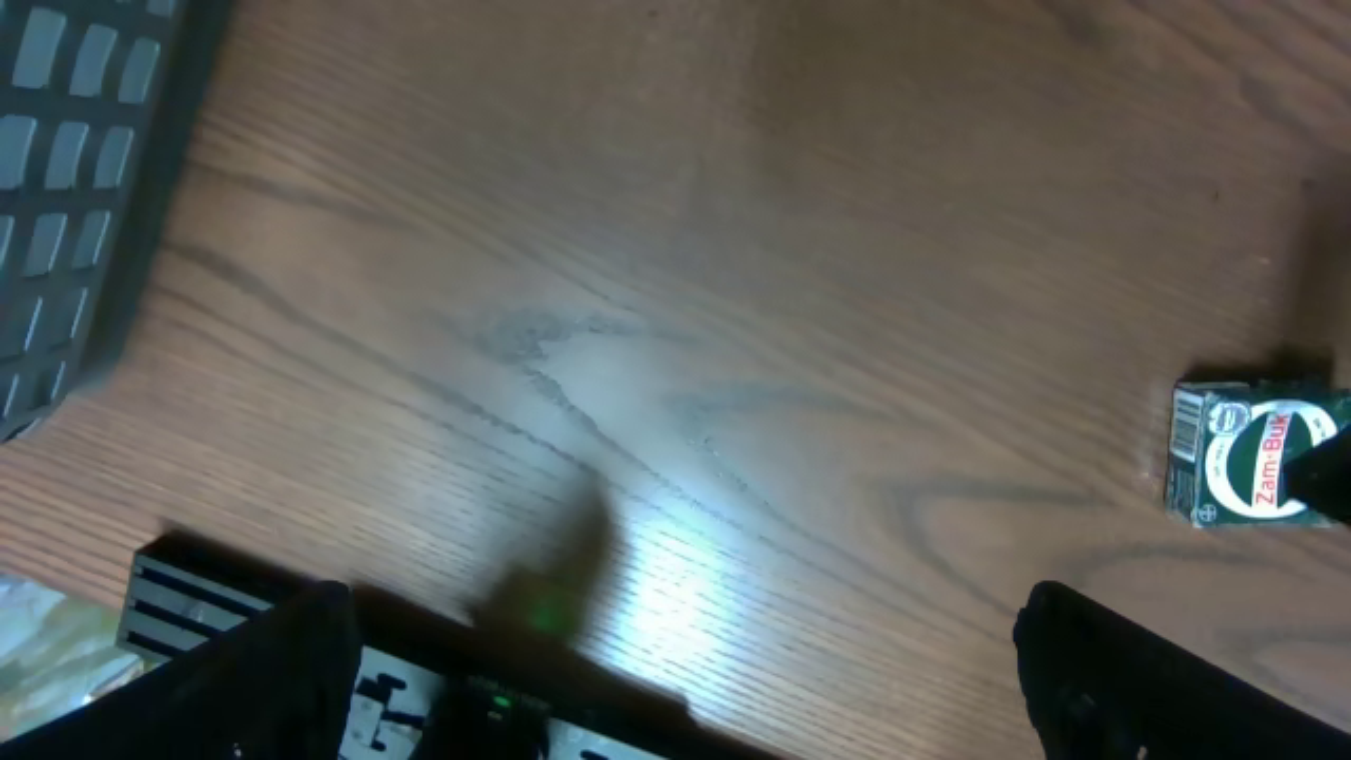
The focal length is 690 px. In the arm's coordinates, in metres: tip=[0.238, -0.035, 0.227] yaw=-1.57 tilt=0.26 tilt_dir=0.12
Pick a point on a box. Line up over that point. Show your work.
Box: at (1250, 448)
Spot straight below the gripper: (694, 354)
Error right in the picture ≈ 0.248 m
Error up in the picture ≈ -0.034 m
Picture right, in the arm's axes = (cos(yaw), sin(yaw)) = (cos(-1.57), sin(-1.57)) = (0.001, -1.000)
Picture up, in the arm's axes = (-sin(yaw), cos(yaw)) = (1.000, 0.001)
Move = error right * picture right + error up * picture up = 0.248 * (0.001, -1.000) + (-0.034) * (1.000, 0.001) = (-0.034, -0.248) m
Target = tip + move = (0.238, -0.035) + (-0.034, -0.248) = (0.204, -0.283) m
Length of the move = sqrt((-0.034)^2 + (-0.248)^2) = 0.250 m
Lined up before the move (within 0.02 m)? 0.250 >= 0.02, so no
